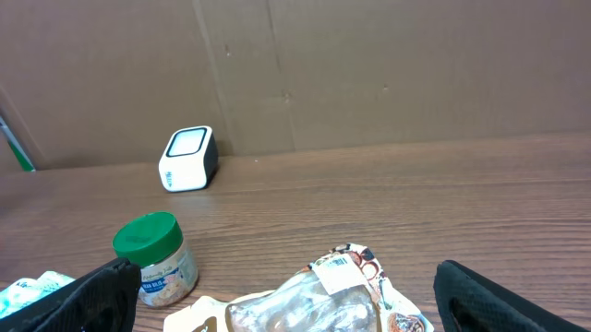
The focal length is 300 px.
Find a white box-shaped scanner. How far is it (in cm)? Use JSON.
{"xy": [187, 165], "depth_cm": 54.9}
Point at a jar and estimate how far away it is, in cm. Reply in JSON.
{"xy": [149, 243], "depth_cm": 29.6}
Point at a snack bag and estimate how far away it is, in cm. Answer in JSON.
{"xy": [339, 296], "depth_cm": 26.2}
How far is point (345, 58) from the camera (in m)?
0.55
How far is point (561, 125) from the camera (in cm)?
52.4
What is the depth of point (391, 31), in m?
0.52
